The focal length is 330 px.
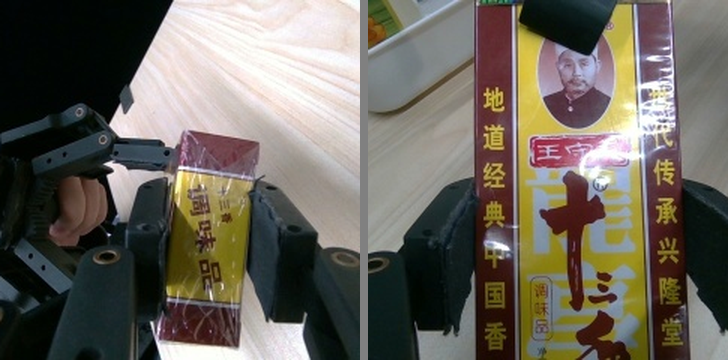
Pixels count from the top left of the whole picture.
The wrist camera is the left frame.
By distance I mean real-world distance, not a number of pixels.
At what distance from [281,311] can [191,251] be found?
28mm

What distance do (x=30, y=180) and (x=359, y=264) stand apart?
16.5cm

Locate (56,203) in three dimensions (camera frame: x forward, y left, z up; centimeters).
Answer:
(21.2, 8.1, -1.5)

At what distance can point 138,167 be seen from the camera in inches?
6.77

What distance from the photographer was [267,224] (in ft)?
0.27

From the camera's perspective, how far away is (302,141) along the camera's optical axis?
193 mm

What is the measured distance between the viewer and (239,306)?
0.09 metres

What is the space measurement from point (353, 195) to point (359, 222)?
0.01 metres

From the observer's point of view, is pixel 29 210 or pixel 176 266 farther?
pixel 29 210

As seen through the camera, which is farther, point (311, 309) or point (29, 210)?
point (29, 210)

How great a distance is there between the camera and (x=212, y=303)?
0.09 metres

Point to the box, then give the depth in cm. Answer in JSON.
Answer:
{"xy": [219, 150], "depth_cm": 10.1}

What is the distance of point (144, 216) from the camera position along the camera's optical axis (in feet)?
0.26

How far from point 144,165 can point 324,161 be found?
0.319 ft

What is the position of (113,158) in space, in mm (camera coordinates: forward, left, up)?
(175, 36, 12)

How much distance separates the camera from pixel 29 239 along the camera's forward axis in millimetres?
174

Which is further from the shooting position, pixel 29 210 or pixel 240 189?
pixel 29 210

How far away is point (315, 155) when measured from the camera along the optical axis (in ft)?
0.60
